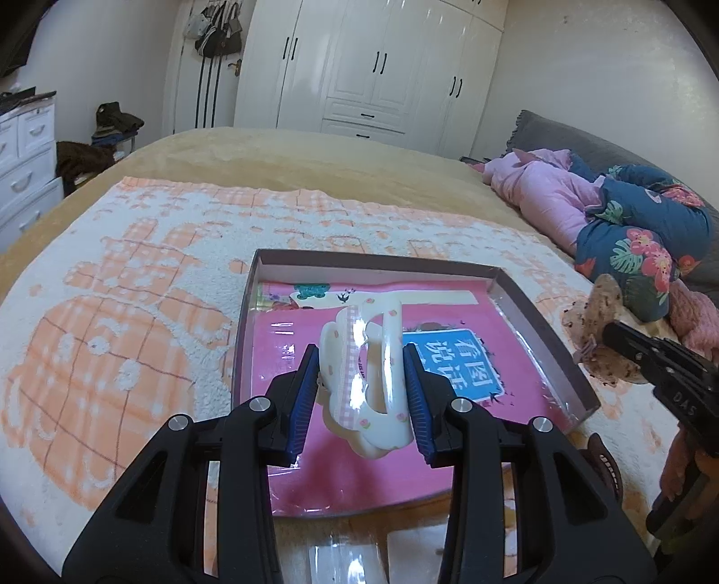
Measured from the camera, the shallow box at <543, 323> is 0.262 m away.
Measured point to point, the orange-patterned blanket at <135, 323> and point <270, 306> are 0.131 m apart.
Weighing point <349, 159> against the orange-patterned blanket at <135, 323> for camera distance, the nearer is the orange-patterned blanket at <135, 323>.
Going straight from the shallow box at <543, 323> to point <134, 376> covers 0.394 m.
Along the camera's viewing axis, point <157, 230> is 0.297 m out.
